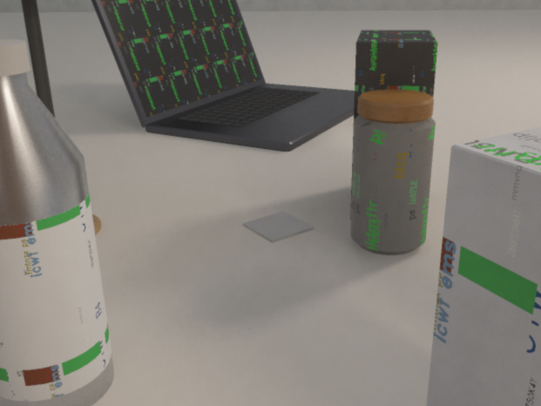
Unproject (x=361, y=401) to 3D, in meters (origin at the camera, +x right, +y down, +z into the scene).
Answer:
(0.049, 0.108, 0.327)

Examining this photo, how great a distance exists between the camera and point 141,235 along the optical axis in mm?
535

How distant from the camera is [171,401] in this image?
0.330 metres

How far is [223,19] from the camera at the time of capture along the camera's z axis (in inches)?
42.11

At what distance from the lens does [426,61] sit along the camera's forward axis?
0.494 meters

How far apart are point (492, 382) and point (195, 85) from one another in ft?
2.625

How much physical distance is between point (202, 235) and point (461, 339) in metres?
0.312

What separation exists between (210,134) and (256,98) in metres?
0.224

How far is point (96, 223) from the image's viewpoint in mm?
542

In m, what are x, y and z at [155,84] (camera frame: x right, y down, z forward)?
(-0.171, -0.177, 0.894)

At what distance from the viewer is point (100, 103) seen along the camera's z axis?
1061 mm

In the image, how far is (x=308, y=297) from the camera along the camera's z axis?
43.0 centimetres

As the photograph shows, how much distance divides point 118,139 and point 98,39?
1.298 meters

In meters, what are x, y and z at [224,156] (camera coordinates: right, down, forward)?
(-0.058, -0.058, 0.752)

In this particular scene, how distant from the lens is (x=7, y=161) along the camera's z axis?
0.269m

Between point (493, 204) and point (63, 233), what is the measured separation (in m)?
0.195

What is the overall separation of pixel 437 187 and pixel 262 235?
0.217 m

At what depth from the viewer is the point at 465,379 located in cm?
25.8
